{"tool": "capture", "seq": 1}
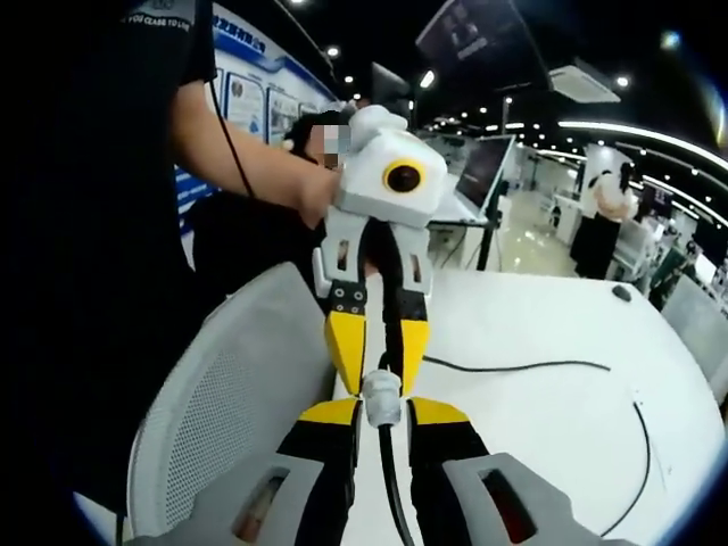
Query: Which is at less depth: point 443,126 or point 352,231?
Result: point 352,231
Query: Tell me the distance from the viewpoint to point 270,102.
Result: 63.5 inches
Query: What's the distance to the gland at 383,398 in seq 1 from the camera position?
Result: 4.4 inches
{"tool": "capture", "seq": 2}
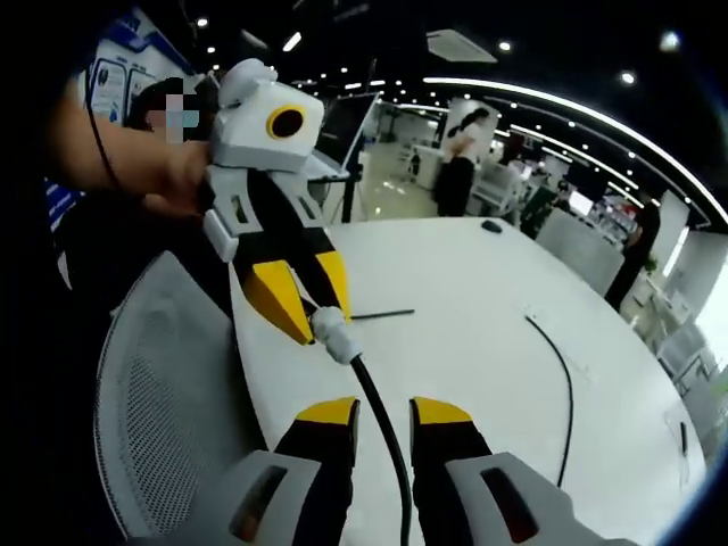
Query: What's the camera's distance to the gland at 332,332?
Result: 4.6 inches
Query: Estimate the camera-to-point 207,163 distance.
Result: 4.8 inches
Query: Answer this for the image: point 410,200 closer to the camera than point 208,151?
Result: no
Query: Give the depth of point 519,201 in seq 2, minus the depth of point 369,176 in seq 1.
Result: 104.4 inches
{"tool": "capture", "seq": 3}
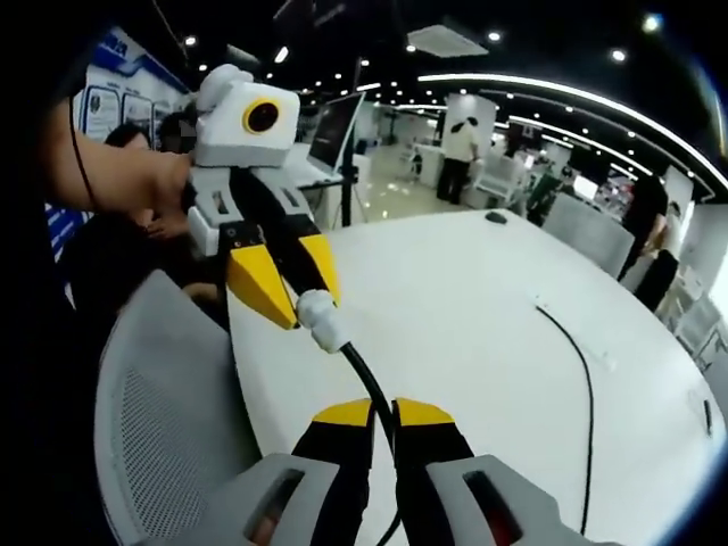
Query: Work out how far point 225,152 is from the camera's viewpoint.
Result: 4.8 inches
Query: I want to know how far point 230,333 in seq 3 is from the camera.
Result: 13.5 inches
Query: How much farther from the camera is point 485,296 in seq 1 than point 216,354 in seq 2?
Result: 10.1 inches
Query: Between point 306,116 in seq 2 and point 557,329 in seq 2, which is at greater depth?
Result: point 557,329 in seq 2
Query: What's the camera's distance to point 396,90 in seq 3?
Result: 184.7 inches
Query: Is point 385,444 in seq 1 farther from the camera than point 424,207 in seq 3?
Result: no
